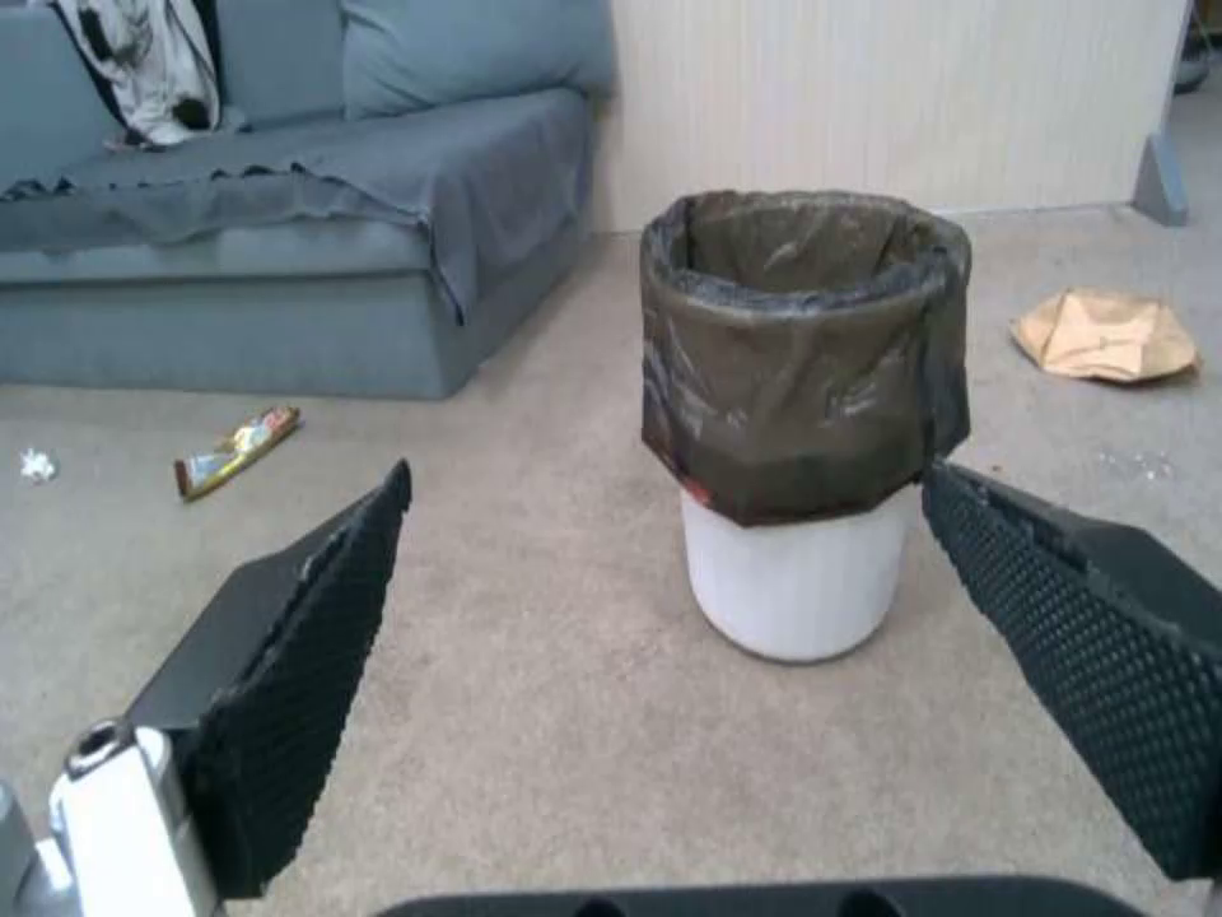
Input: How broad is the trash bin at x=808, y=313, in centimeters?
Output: Around 27.0 cm
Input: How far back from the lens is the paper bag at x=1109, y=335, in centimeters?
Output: Around 85.0 cm
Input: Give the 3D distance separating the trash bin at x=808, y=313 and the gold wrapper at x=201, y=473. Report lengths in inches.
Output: Around 34.2 in
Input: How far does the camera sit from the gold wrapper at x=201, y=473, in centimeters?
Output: Around 89.9 cm
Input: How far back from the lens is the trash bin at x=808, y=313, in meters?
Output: Around 0.427 m
